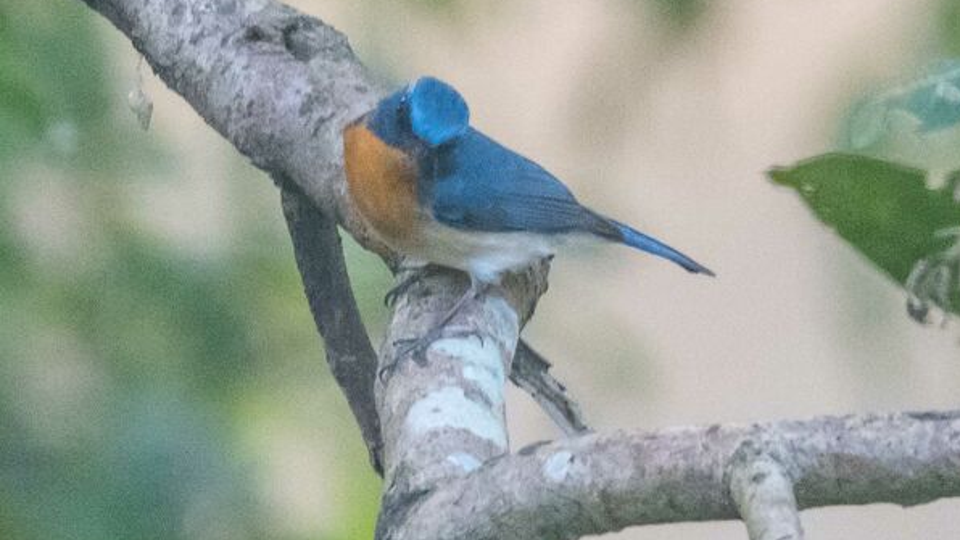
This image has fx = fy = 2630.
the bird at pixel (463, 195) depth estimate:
839 mm
